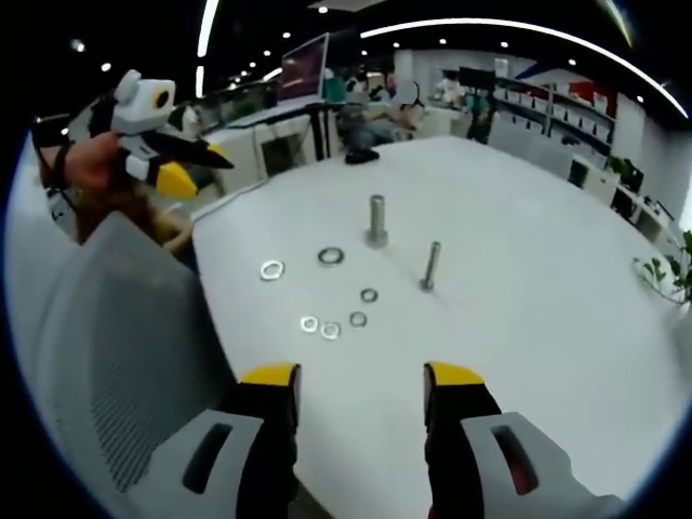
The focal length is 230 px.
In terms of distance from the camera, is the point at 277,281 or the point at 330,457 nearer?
the point at 330,457

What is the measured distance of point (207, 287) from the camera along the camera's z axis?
0.270 metres

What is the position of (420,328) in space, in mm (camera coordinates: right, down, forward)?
(66, 62, 214)

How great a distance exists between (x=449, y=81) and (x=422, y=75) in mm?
795

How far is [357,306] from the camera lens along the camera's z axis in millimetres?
240

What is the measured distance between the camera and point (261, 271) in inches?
11.29

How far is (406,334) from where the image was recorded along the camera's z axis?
8.30 inches

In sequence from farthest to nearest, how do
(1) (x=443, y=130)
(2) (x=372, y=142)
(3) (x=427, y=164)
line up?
(1) (x=443, y=130) → (2) (x=372, y=142) → (3) (x=427, y=164)

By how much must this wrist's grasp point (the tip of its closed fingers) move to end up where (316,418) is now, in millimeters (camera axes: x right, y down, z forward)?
(-34, 63, 29)

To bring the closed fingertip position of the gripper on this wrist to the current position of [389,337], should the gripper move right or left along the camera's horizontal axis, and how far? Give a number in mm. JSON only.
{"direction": "right", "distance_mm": 30}

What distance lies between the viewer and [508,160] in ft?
2.267

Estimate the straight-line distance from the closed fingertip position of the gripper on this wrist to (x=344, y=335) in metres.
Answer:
0.090

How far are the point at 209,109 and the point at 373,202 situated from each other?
15.135ft

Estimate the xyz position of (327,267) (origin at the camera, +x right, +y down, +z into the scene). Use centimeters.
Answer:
(-3.3, 0.3, 28.6)

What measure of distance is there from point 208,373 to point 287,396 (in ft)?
0.633

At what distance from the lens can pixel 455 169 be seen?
0.553 m

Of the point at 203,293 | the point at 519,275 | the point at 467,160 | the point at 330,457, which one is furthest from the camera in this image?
the point at 467,160

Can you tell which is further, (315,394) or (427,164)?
(427,164)

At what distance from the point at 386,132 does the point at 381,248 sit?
80.51 inches

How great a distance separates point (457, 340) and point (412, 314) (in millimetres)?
55

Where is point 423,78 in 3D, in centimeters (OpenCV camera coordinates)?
(129.6, -347.1, 307.6)

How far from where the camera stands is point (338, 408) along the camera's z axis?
16.2 centimetres

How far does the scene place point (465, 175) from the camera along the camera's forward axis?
1.697 feet

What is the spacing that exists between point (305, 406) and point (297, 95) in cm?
84.4

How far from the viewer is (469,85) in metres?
2.085

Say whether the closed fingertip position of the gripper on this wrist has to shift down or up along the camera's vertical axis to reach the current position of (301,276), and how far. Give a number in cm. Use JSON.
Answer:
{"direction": "up", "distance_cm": 4.8}

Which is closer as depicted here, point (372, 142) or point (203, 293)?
point (203, 293)
